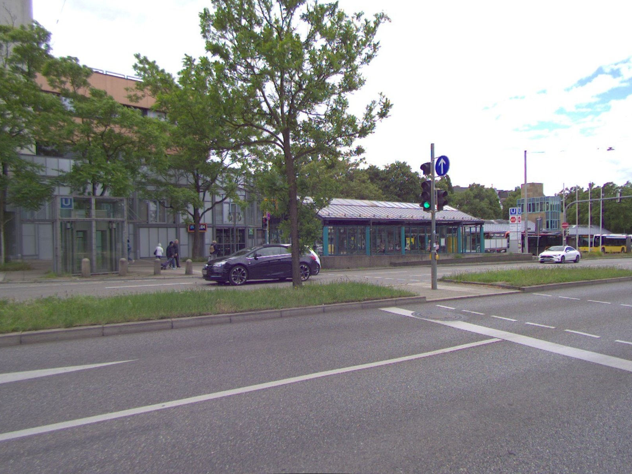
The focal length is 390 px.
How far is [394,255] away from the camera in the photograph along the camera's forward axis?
2719 cm

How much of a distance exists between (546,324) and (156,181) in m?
32.3

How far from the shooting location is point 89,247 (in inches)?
707

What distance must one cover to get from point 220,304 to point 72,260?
1415cm

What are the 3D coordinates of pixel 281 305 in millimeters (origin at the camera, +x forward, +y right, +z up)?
(7674, -676, -1301)

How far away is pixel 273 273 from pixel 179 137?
814 cm

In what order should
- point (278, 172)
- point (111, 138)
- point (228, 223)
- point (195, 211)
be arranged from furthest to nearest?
1. point (228, 223)
2. point (195, 211)
3. point (111, 138)
4. point (278, 172)

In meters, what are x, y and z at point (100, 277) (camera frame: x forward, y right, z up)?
(16.65, -9.26, -1.65)

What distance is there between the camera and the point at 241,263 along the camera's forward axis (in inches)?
549

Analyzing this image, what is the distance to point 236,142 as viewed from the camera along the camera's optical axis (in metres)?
8.23

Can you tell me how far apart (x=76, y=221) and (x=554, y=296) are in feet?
62.6

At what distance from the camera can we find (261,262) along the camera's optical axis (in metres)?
14.4

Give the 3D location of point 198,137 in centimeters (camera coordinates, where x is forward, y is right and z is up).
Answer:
(726, -219, 179)

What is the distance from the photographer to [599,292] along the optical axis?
10.9 meters

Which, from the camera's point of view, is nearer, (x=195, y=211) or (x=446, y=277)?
(x=446, y=277)

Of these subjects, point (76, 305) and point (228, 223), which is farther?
point (228, 223)

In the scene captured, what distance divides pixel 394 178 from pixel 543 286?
197ft

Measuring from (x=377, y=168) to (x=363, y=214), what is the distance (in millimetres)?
53257

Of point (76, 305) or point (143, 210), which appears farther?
point (143, 210)

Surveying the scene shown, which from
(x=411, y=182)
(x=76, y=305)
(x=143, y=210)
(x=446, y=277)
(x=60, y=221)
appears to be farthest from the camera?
(x=411, y=182)

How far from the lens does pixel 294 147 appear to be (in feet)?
31.2

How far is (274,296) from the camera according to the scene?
7870 millimetres

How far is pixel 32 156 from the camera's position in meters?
28.1
